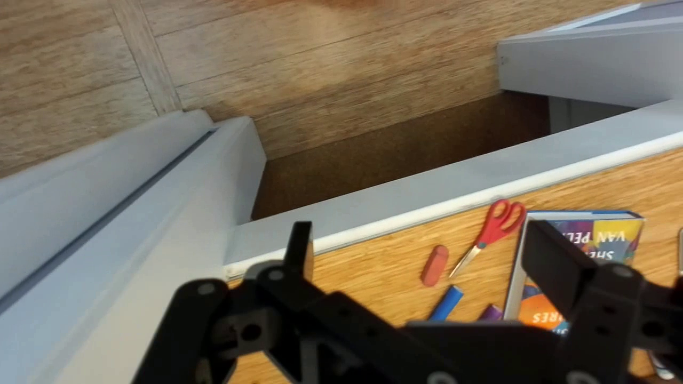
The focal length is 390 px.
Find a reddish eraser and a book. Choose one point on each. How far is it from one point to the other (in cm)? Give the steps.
Reddish eraser: at (434, 265), depth: about 52.4 cm
Book: at (610, 237), depth: about 51.7 cm
Gap across the image: about 23.4 cm
Depth gap = 52.4 - 51.7 = 0.7 cm
Straight-line distance = sqrt(gap across the image^2 + depth gap^2) = sqrt(23.4^2 + 0.7^2) = 23.4 cm
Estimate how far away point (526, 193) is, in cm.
52.5
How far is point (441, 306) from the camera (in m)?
0.545
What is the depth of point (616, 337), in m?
0.082
